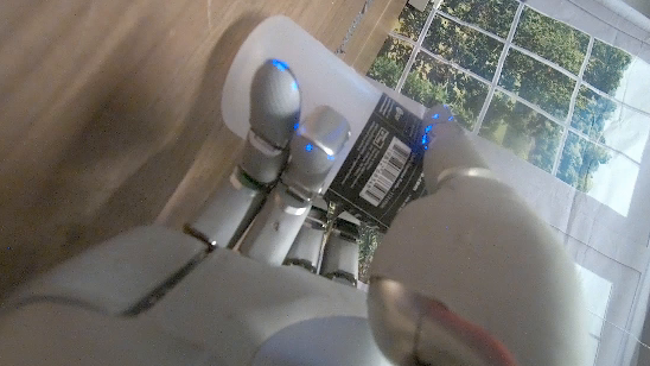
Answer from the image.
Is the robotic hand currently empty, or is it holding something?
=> Holding something
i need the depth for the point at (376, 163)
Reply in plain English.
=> Its depth is about 12.0 cm.
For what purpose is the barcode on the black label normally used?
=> It is normally scanned to identify a product.
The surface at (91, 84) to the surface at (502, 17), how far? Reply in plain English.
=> approx 83.1 cm
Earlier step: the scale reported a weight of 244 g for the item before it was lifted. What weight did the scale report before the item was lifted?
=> 244 g
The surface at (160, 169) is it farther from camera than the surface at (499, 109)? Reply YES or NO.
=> NO.
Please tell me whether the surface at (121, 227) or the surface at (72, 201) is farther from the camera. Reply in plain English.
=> That's the surface at (121, 227).
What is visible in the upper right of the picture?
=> It is a picture or view of green trees divided by a grid of pale lines.
